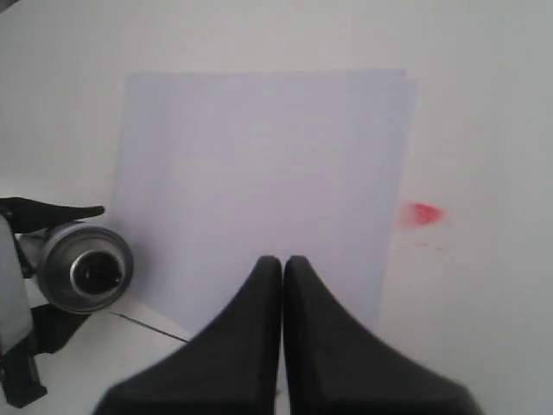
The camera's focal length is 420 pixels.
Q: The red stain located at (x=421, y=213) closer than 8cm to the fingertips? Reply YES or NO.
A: NO
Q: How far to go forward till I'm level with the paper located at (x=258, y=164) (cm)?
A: About 19.4cm.
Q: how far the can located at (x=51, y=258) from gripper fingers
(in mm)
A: roughly 231mm
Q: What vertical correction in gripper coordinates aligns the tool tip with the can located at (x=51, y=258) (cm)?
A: Shift 7.3cm down.
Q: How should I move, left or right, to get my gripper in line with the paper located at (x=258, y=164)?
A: My answer: left.
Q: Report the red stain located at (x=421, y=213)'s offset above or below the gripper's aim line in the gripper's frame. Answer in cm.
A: Move 2.0cm down.
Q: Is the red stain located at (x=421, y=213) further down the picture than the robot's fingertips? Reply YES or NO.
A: NO.
